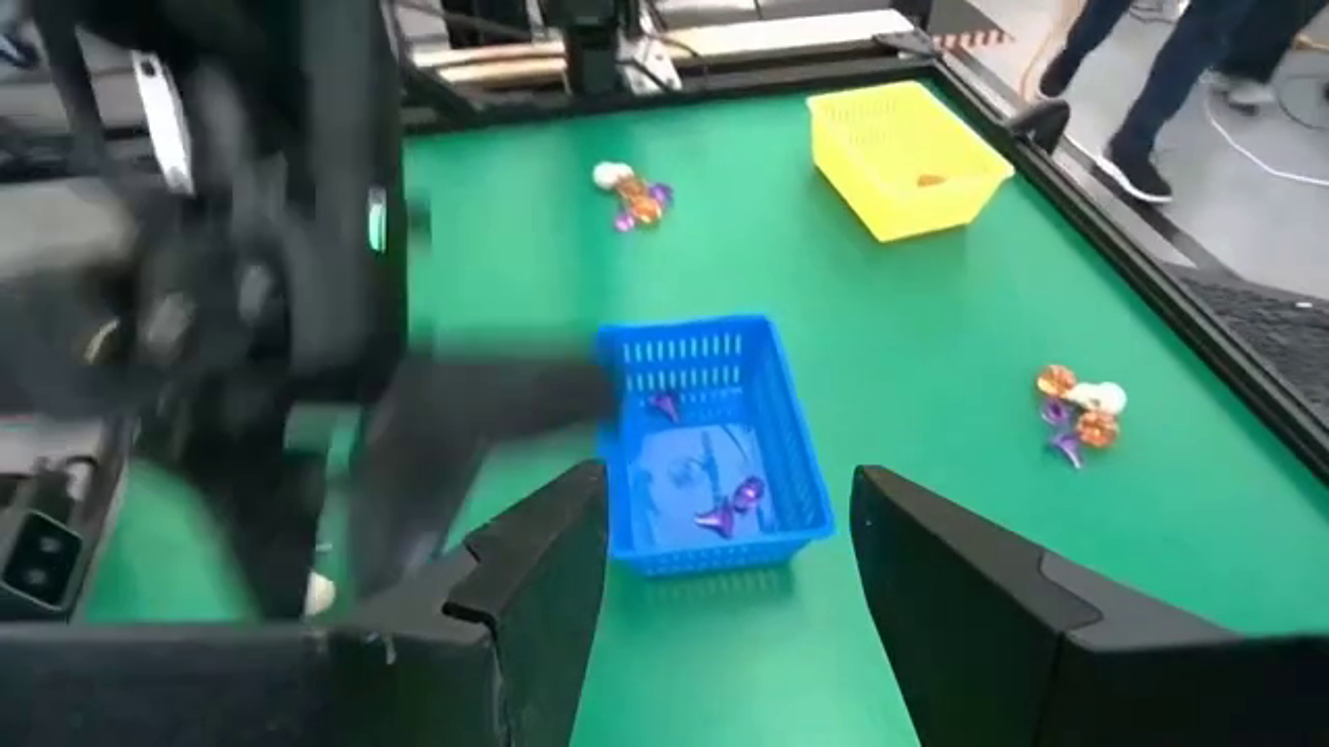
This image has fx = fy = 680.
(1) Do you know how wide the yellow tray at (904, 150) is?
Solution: I'd estimate 16.7 centimeters.
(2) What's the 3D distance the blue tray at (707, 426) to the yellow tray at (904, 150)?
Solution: The distance is about 37.4 centimeters.
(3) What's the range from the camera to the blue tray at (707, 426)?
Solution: Looks like 43.1 centimeters.
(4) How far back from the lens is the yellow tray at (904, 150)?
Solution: It's about 63.3 centimeters away.
